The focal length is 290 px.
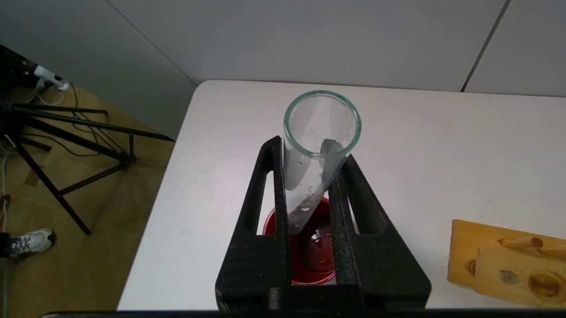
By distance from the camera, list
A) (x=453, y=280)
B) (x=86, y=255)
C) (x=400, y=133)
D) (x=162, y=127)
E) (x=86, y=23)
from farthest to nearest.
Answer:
1. (x=86, y=255)
2. (x=162, y=127)
3. (x=86, y=23)
4. (x=400, y=133)
5. (x=453, y=280)

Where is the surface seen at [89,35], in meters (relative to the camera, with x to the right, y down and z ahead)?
(-0.295, -0.187, 0.436)

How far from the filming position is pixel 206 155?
43.3cm

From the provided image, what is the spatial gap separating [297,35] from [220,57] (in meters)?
0.14

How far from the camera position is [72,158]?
5.419 ft

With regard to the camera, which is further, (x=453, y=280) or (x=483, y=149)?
(x=483, y=149)

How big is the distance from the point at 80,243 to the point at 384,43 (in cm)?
168.6

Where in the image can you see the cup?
(316, 256)

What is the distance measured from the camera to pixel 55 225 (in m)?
1.53

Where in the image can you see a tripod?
(66, 132)

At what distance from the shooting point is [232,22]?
324mm

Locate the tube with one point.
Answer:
(316, 132)

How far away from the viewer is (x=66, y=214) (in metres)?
1.53

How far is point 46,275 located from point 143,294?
1.50 m

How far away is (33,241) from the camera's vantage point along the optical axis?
145.0 cm

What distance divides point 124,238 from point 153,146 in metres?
0.48

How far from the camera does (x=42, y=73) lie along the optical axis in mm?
1791

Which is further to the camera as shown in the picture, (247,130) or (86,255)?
(86,255)

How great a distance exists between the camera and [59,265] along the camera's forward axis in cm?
142.9

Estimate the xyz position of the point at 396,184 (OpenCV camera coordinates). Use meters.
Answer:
(0.138, 0.033, 0.337)
